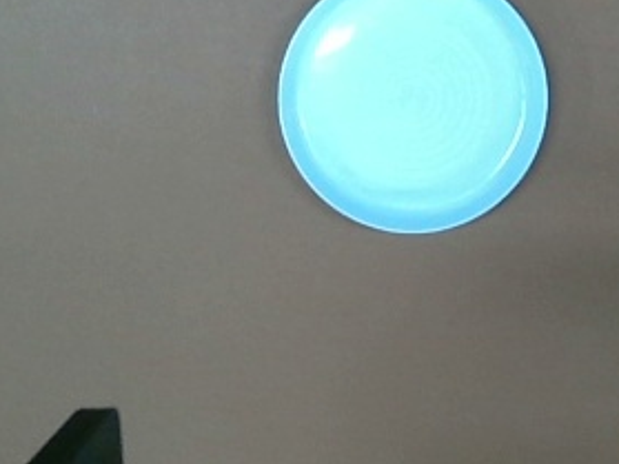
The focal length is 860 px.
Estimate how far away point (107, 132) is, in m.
0.611
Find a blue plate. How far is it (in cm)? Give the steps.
Location: (413, 92)
Edges: (280, 98), (546, 98)
Size in pixels = 546 - 280 = 266 px
Actual size ≈ 18.4 cm
Distance from the camera = focal length * actual size / size in pixels = 860 * 18.4 / 266 = 59.5 cm
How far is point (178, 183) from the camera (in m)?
0.614
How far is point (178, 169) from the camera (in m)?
0.613
